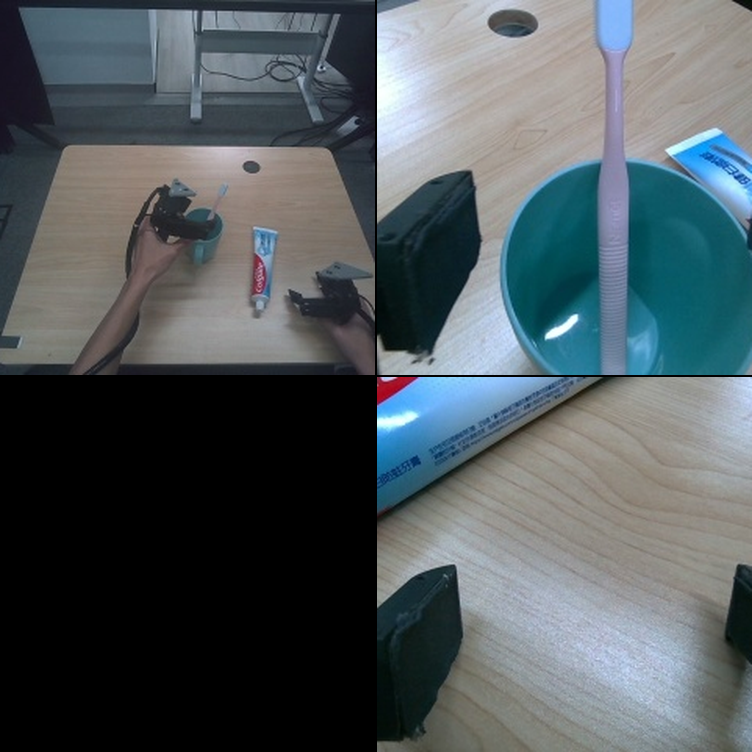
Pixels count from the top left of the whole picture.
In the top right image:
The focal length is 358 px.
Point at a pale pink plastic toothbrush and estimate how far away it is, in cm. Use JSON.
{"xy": [614, 206], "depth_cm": 13.8}
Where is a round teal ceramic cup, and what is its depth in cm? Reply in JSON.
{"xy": [672, 272], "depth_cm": 17.2}
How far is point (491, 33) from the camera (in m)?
0.340
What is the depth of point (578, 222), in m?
0.164
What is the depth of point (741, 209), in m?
0.236
